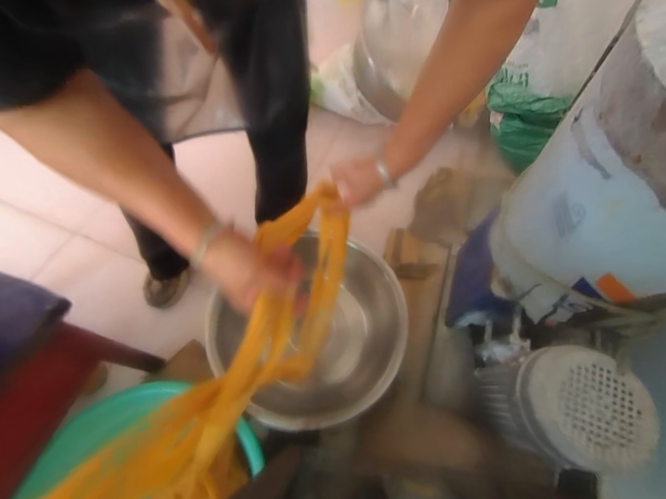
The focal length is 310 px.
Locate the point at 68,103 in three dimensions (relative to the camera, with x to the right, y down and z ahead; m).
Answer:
(-0.244, -0.135, 0.284)

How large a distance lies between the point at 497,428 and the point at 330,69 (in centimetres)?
133.4

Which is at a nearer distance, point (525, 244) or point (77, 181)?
point (77, 181)

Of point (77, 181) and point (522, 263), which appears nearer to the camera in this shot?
point (77, 181)

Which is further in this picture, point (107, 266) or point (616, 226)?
point (107, 266)

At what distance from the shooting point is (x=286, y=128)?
0.564m

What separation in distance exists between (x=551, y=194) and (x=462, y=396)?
1.784 feet

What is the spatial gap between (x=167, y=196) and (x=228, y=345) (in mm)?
471

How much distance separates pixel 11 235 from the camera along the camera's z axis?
42.95 inches

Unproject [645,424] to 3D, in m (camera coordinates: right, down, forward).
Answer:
(0.428, 0.239, 0.414)

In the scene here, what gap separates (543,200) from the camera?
1.437 ft

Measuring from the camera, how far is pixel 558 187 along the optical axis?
1.335 feet

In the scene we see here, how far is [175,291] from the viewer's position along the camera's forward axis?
899 millimetres

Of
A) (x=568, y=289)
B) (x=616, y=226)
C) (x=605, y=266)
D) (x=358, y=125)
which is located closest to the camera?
(x=616, y=226)

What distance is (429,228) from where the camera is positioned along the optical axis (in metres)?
1.068

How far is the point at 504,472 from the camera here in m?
0.593

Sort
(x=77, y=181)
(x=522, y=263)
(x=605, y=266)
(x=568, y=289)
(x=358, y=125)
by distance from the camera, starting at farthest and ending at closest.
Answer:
(x=358, y=125)
(x=522, y=263)
(x=568, y=289)
(x=605, y=266)
(x=77, y=181)

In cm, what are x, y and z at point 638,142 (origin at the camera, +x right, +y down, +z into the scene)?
(28.9, -10.1, 28.8)

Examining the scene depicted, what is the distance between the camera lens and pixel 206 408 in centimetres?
52.4

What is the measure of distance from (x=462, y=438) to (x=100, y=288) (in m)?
1.109

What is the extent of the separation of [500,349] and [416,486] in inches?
11.60

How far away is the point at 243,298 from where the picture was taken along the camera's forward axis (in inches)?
13.22
